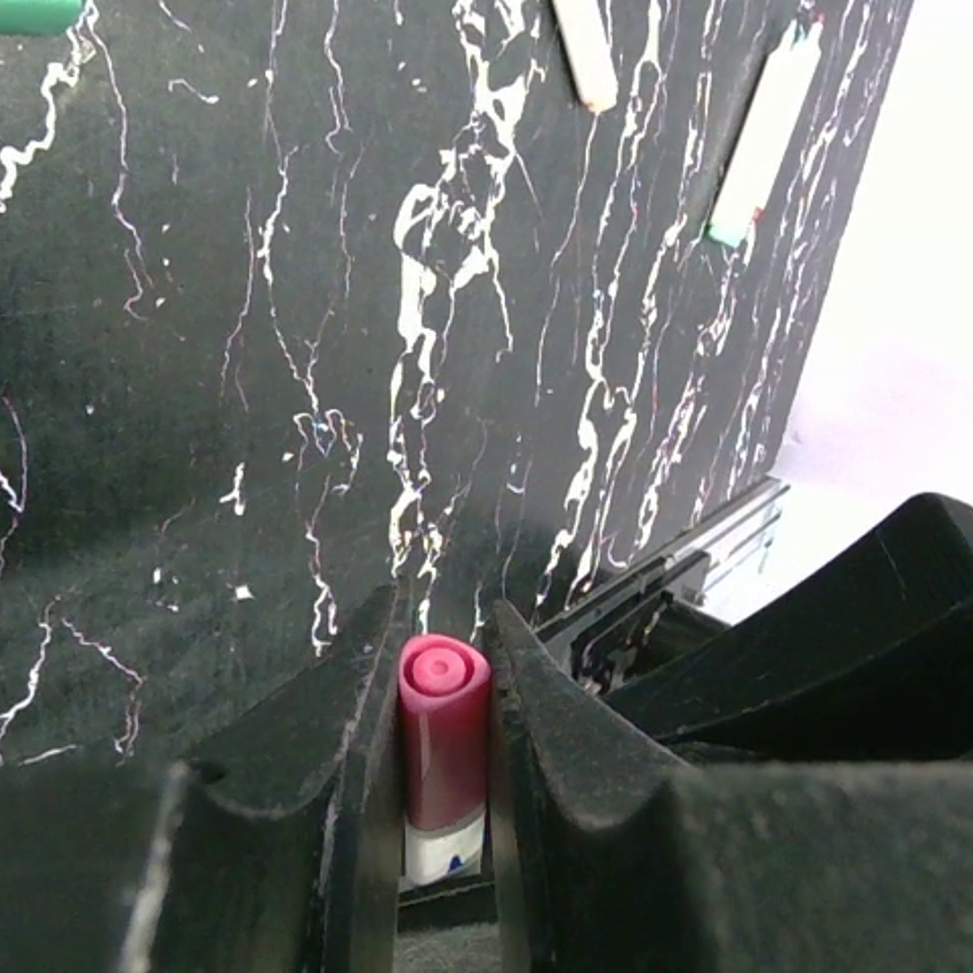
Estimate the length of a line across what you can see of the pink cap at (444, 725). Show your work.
Actual size ≈ 2.6 cm
Edges: (444, 637), (444, 826)
Apparent size = 826 − 637 = 189 px
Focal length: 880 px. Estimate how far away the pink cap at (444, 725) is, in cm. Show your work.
Depth = focal length × actual size ÷ apparent size = 880 × 2.6 ÷ 189 = 12.1 cm
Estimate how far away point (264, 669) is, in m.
0.282
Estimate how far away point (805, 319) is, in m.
0.670
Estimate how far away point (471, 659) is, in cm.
11.4
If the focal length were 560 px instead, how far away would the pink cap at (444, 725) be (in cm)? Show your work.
Depth = focal length × actual size ÷ apparent size = 560 × 2.6 ÷ 189 = 7.7 cm
